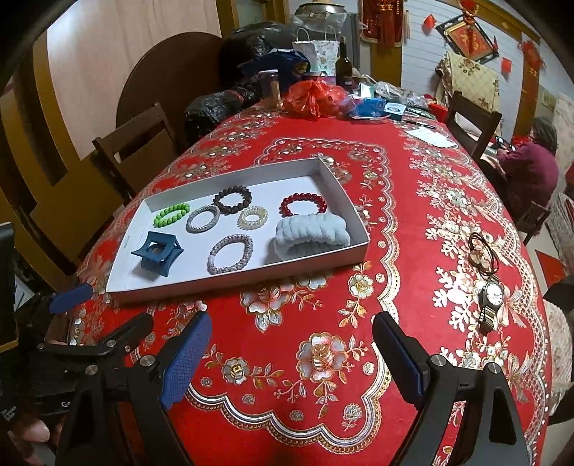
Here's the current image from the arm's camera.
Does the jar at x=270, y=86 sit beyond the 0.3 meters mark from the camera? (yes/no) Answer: Yes
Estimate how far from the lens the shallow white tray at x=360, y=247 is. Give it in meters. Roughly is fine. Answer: 0.23
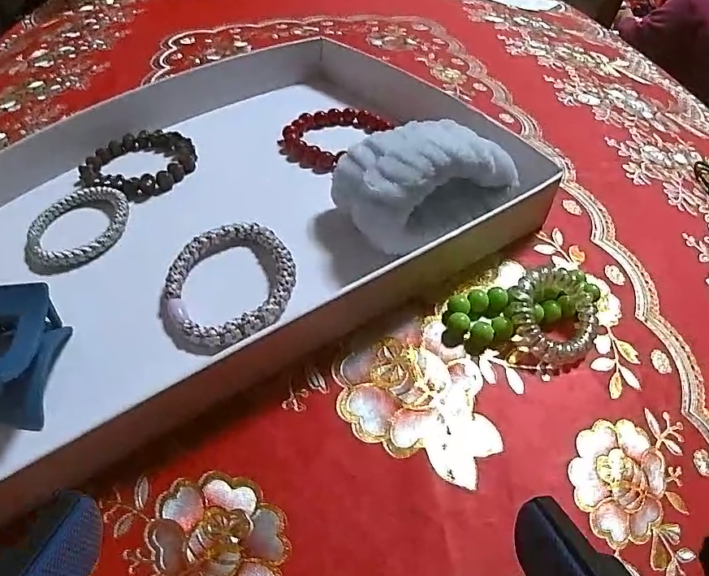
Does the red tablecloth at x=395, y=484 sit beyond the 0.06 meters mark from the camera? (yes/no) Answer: Yes
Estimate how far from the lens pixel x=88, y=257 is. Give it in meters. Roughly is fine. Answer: 0.22
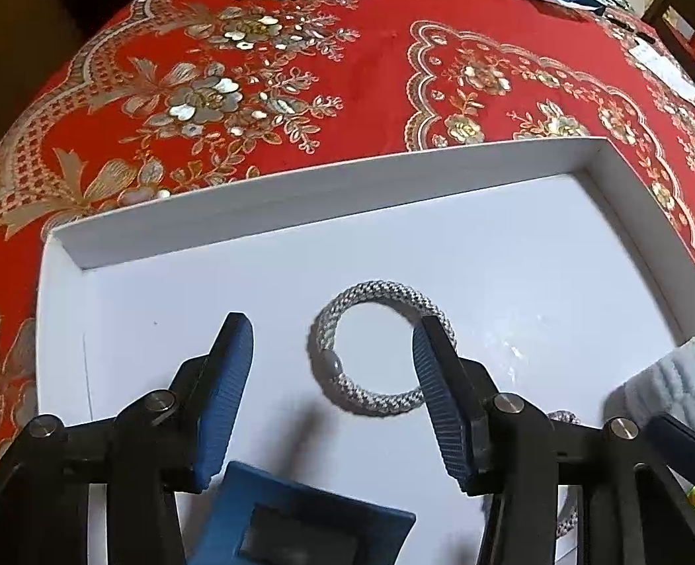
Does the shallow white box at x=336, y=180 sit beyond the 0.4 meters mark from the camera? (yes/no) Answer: No
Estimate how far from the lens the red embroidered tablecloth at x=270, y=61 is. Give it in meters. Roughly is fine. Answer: 0.26
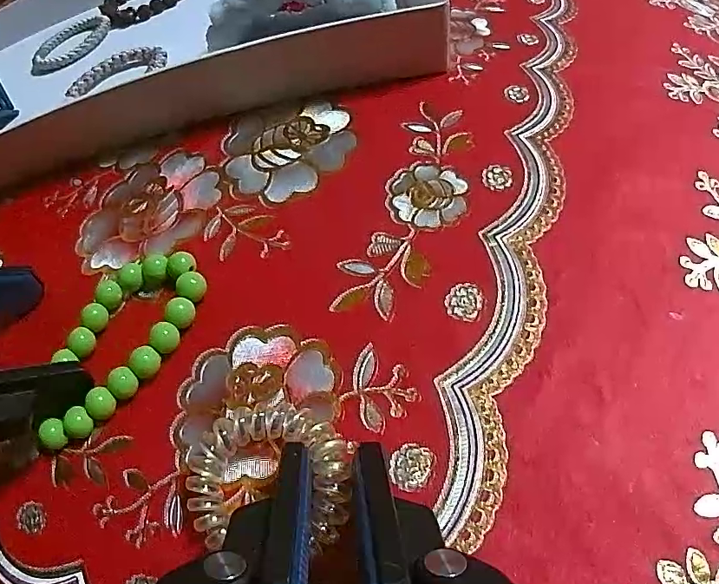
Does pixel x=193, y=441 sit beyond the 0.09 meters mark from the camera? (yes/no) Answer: Yes
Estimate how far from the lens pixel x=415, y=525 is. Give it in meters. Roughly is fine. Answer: 0.09
